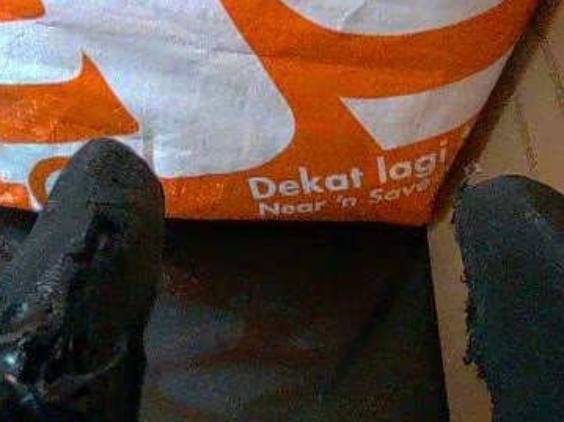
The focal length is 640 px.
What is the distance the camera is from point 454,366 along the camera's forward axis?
1.008ft

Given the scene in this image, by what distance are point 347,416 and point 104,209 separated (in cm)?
25.0

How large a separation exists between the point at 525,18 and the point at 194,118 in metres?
0.142

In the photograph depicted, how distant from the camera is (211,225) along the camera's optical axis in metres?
0.351

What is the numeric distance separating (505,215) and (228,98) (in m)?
0.182

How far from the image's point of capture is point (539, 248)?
0.269 ft

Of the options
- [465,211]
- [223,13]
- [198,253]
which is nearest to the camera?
[465,211]

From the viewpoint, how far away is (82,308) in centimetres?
6.6

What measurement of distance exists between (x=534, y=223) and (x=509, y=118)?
0.675 feet

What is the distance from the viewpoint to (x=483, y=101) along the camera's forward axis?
0.284 meters

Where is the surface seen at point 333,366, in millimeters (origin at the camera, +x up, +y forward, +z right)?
(-73, 315, 25)

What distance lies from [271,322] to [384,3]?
0.555ft

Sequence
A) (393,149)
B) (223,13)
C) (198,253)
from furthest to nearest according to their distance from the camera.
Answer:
1. (198,253)
2. (393,149)
3. (223,13)

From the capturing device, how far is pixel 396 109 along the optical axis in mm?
265

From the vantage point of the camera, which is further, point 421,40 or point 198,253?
point 198,253

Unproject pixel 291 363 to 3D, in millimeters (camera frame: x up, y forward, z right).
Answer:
(-72, 314, 4)

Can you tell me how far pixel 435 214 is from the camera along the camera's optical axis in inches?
13.76

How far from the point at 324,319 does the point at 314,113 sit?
0.374 feet

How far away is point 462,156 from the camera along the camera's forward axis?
32.1 cm

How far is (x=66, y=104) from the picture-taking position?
26.7 centimetres

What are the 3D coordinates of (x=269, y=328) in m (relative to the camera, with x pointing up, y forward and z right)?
(-0.057, 0.322, -0.006)

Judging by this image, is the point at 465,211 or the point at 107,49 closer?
the point at 465,211
